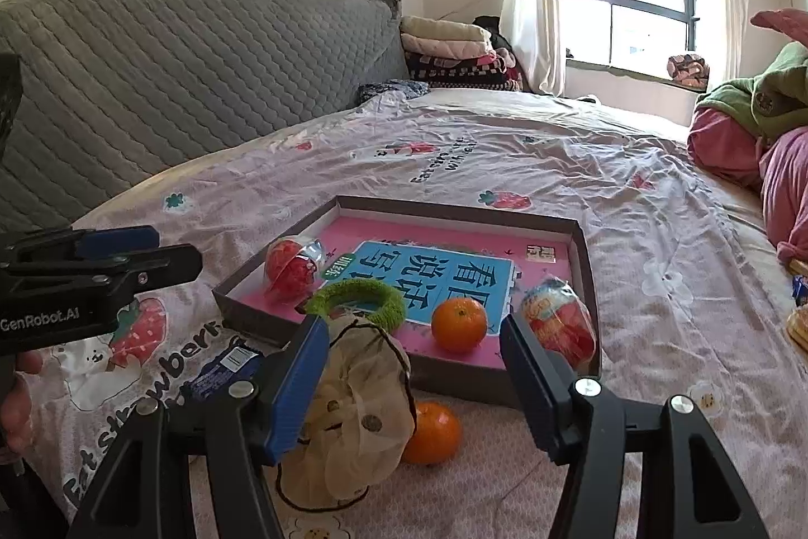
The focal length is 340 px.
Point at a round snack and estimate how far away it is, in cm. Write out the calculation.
Location: (459, 323)
Edge pixels: (431, 325), (486, 325)
Size in pixels = 486 - 431 = 55 px
True size ≈ 3.8 cm
Distance = focal length · true size / size in pixels = 340 · 3.8 / 55 = 23.5 cm
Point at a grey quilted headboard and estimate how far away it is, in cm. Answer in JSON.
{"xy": [148, 71], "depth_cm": 55.4}
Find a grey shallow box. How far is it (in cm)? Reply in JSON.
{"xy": [465, 381], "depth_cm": 19.5}
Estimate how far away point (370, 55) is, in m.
1.45
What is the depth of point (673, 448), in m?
0.05
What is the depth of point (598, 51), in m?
2.64
